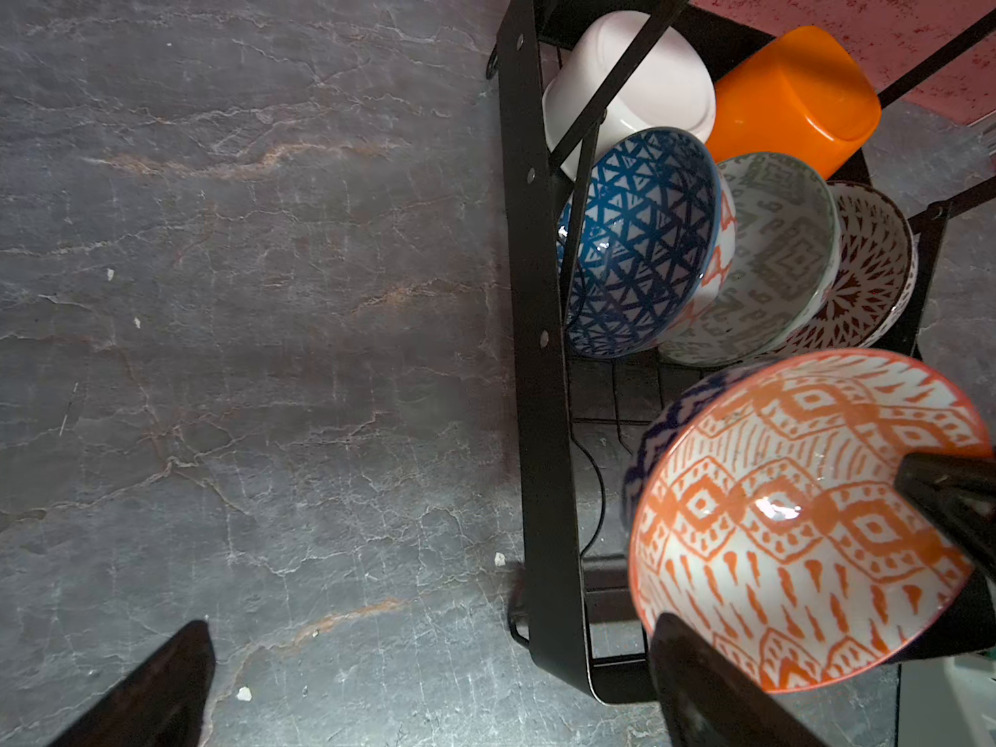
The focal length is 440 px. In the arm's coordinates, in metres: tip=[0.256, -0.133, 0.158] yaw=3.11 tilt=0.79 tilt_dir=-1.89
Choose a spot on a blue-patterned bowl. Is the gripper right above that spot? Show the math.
Blue-patterned bowl: pixel (653, 203)
Where the gripper would land: (350, 576)
Gap right in the picture ≈ 0.169 m
Gap up in the picture ≈ 0.200 m
Picture right, in the arm's axes = (cos(yaw), sin(yaw)) = (cos(3.11), sin(3.11)) = (-1.000, 0.032)
Picture up, in the arm's axes = (-sin(yaw), cos(yaw)) = (-0.032, -1.000)
Move = gap right * picture right + gap up * picture up = 0.169 * (-1.000, 0.032) + 0.200 * (-0.032, -1.000) = (-0.175, -0.195) m
Goal = tip + move = (0.256, -0.133) + (-0.175, -0.195) = (0.081, -0.328) m
Distance to move = sqrt((-0.175)^2 + (-0.195)^2) = 0.262 m
Lined up (within 0.02 m)? 0.262 >= 0.02, so no
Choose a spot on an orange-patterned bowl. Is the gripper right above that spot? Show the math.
Orange-patterned bowl: pixel (779, 543)
Where the gripper would land: (350, 576)
Gap right in the picture ≈ 0.169 m
Gap up in the picture ≈ 0.015 m
Picture right, in the arm's axes = (cos(yaw), sin(yaw)) = (cos(3.11), sin(3.11)) = (-1.000, 0.032)
Picture up, in the arm's axes = (-sin(yaw), cos(yaw)) = (-0.032, -1.000)
Move = gap right * picture right + gap up * picture up = 0.169 * (-1.000, 0.032) + 0.015 * (-0.032, -1.000) = (-0.169, -0.010) m
Goal = tip + move = (0.256, -0.133) + (-0.169, -0.010) = (0.087, -0.143) m
Distance to move = sqrt((-0.169)^2 + (-0.010)^2) = 0.169 m
Lined up (within 0.02 m)? 0.169 >= 0.02, so no
